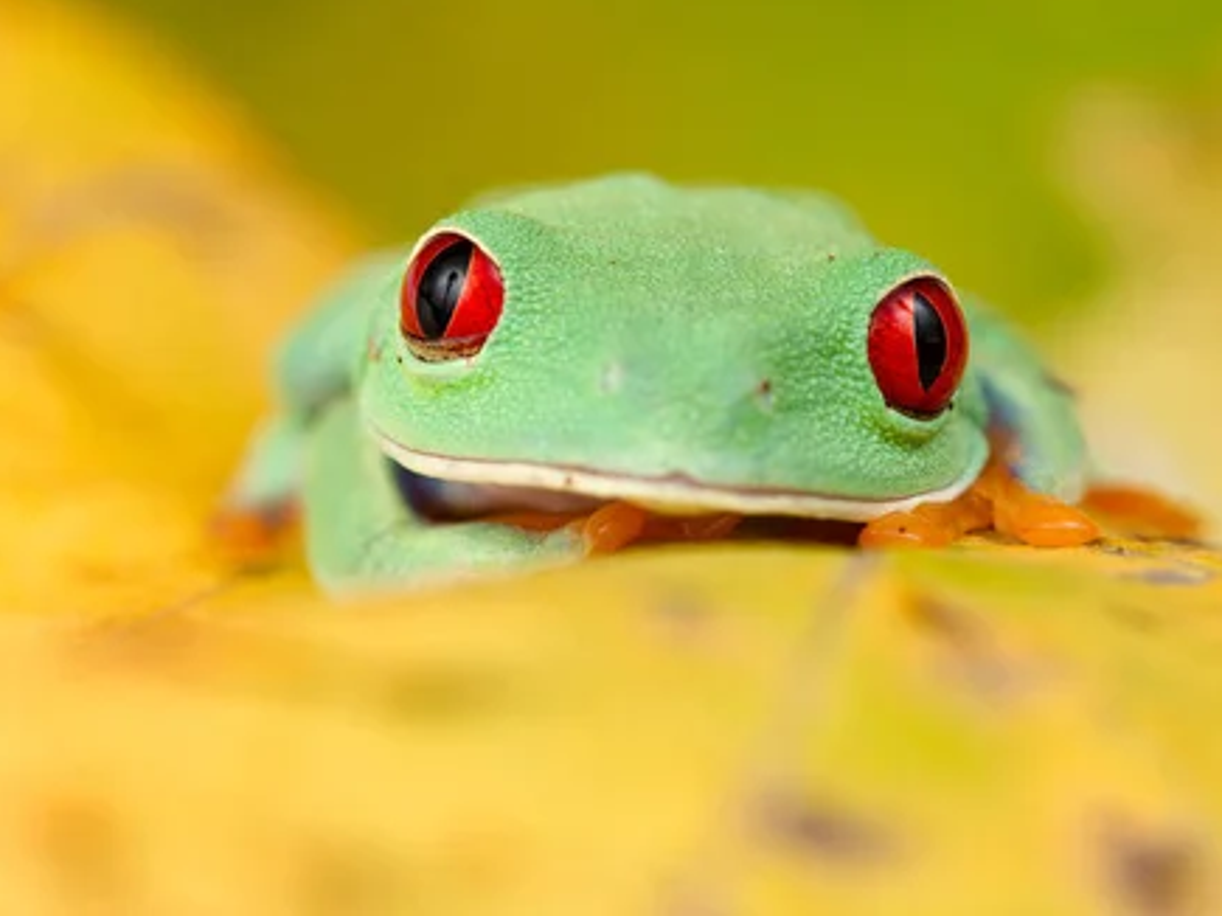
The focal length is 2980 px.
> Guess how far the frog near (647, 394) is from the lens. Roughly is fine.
Close to 9 cm.
